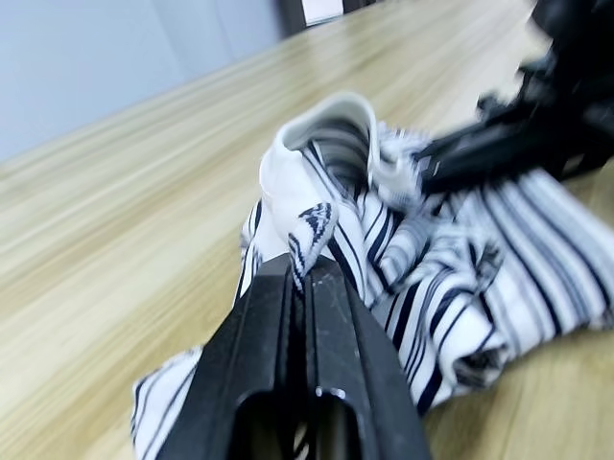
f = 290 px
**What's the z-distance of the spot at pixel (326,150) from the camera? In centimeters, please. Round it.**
Estimated at 13 centimeters.

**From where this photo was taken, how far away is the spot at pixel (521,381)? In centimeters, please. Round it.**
Around 11 centimeters.

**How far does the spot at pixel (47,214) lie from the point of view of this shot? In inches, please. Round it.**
Estimated at 13 inches.

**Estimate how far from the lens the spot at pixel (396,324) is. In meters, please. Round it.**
The depth is 0.11 meters.

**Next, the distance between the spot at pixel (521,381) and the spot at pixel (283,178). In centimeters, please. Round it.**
About 12 centimeters, straight-line.

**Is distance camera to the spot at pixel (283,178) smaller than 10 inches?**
Yep.

